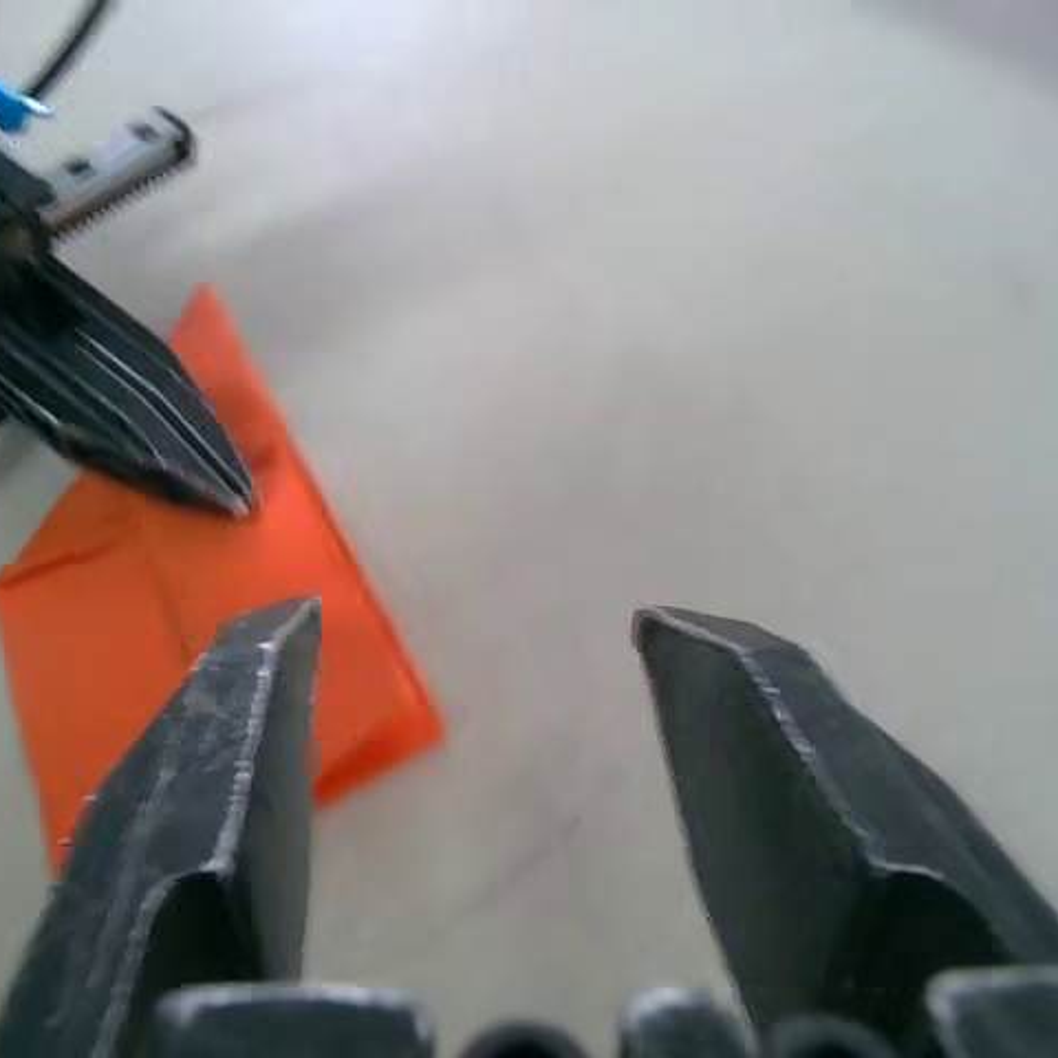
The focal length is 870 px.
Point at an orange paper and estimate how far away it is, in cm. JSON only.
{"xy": [126, 583], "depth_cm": 18.8}
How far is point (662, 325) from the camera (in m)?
0.195
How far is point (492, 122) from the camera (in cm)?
25.5
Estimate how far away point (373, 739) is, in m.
0.154
